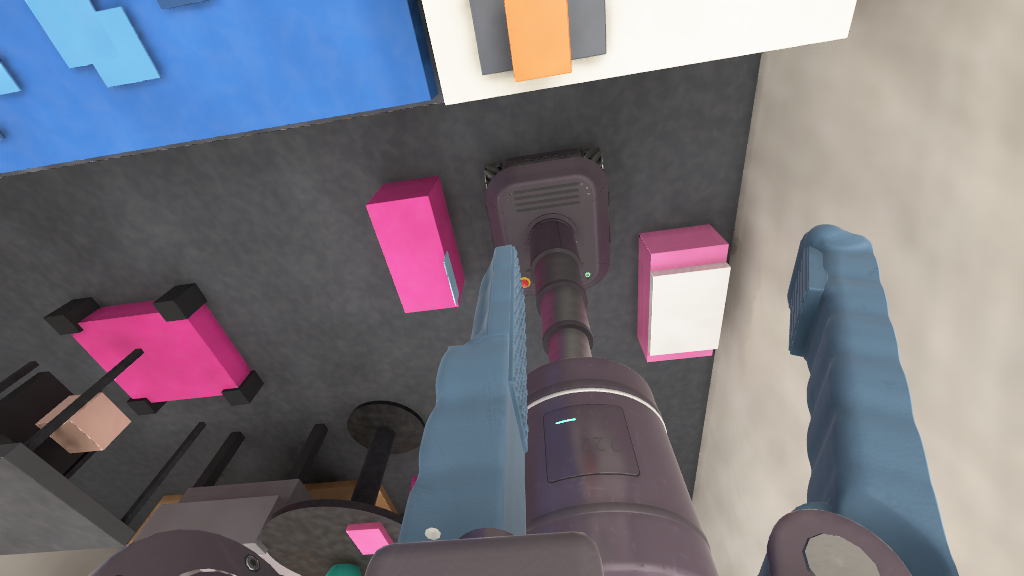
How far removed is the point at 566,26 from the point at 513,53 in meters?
0.076

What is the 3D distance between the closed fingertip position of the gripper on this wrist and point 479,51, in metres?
0.534

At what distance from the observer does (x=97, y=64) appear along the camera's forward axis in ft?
2.870

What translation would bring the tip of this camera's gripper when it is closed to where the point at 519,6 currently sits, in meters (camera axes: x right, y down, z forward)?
(0.005, -0.355, 0.317)

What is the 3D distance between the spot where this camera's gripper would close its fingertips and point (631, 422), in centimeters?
49.6

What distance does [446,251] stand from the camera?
4.783 feet

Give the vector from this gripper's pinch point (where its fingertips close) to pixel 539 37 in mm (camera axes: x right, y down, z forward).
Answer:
(32, -326, 335)

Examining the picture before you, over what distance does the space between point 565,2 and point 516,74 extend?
10.3cm

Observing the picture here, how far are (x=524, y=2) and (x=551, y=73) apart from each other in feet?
0.293

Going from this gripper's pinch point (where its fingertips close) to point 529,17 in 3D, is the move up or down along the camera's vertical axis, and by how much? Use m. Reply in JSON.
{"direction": "up", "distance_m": 0.345}

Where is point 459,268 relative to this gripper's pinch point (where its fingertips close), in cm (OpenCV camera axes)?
(-22.4, -7.5, 149.0)

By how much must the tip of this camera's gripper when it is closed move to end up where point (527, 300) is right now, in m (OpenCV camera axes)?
(0.066, 0.063, 1.641)

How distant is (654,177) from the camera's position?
5.025 ft

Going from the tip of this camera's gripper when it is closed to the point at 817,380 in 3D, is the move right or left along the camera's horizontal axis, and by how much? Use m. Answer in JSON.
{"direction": "right", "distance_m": 0.089}

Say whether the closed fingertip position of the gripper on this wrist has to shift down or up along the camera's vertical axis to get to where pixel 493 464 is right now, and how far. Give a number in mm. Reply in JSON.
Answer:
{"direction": "down", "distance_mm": 48}

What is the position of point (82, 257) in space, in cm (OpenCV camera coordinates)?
(-185.3, -13.2, 174.9)

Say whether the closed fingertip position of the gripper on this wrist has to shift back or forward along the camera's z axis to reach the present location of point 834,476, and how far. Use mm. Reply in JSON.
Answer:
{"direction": "back", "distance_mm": 116}

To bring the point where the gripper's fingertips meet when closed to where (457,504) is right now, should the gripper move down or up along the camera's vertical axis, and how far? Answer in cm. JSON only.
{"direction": "down", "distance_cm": 5.3}

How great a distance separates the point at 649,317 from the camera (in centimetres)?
165.3

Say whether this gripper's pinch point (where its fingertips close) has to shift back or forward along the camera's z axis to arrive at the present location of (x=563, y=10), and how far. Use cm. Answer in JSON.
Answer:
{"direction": "forward", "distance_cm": 31.9}
